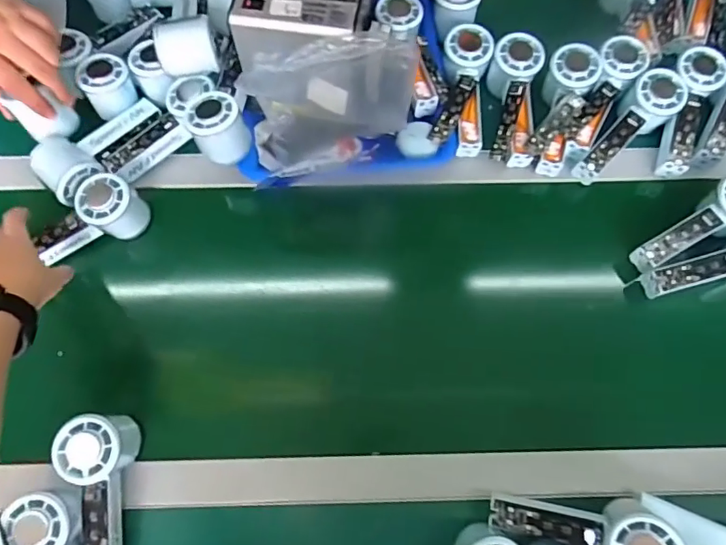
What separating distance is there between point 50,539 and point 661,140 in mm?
744

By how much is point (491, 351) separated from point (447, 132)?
47.0 centimetres

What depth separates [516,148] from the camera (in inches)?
22.90

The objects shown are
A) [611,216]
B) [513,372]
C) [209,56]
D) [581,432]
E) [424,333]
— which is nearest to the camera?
[209,56]

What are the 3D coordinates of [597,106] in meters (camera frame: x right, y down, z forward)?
(0.270, -0.191, 0.587)

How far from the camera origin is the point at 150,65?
58.1 centimetres

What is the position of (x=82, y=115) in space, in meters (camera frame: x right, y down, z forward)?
(-0.324, -0.181, 0.590)

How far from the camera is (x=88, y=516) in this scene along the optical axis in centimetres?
44.9

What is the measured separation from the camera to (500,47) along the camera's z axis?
1.951 ft

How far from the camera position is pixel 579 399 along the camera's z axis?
795mm

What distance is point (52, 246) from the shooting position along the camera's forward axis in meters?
0.540

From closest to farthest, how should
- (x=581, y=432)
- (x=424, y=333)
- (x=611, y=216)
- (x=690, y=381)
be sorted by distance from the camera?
(x=690, y=381) < (x=611, y=216) < (x=581, y=432) < (x=424, y=333)

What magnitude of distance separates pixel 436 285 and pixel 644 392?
408 mm

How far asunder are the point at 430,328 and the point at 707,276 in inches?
20.50

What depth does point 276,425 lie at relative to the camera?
0.814m

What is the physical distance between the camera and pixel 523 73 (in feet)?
1.932

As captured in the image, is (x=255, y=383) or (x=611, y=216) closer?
(x=611, y=216)

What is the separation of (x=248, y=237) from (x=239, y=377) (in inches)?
8.48

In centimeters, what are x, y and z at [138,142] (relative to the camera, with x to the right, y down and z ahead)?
(-25.3, -14.6, 57.6)

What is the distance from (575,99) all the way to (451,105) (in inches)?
5.61

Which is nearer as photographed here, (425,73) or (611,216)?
(425,73)

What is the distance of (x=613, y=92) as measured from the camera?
59.2cm

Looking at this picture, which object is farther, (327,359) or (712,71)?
(327,359)
